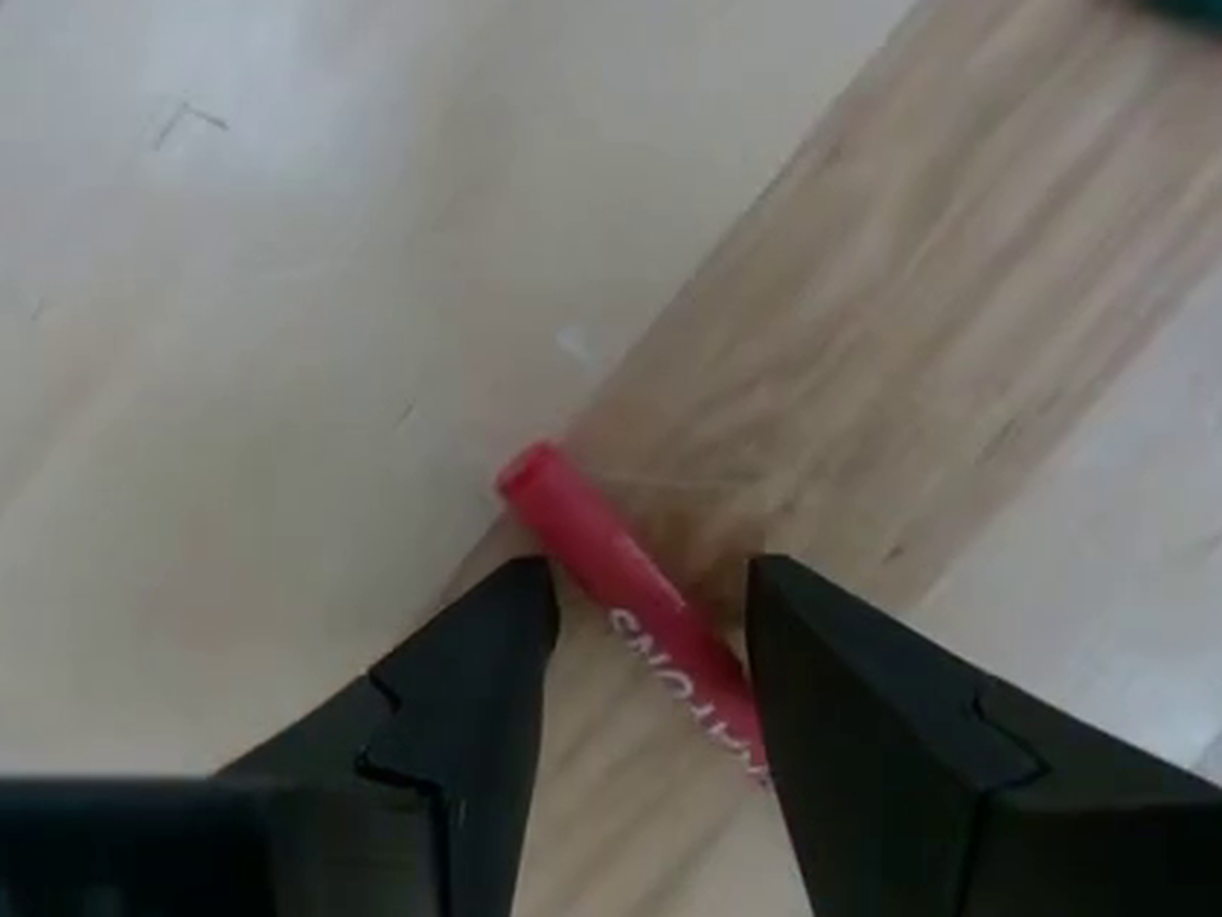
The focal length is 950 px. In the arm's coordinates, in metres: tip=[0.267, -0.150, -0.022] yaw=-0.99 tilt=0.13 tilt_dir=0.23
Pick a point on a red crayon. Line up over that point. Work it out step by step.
Red crayon: pixel (627, 615)
Going straight down, the gripper lands at: (648, 604)
Error right in the picture ≈ -0.004 m
Error up in the picture ≈ 0.004 m
Picture right, in the arm's axes = (cos(yaw), sin(yaw)) = (cos(-0.99), sin(-0.99)) = (0.549, -0.836)
Picture up, in the arm's axes = (-sin(yaw), cos(yaw)) = (0.836, 0.549)
Move = error right × picture right + error up × picture up = -0.004 × (0.549, -0.836) + 0.004 × (0.836, 0.549) = (0.001, 0.006) m
Target = tip + move = (0.267, -0.150) + (0.001, 0.006) = (0.268, -0.144) m
Length of the move = √(0.001² + 0.006²) = 0.006 m
Lined up before the move (within 0.02 m)? 0.006 < 0.02, so yes
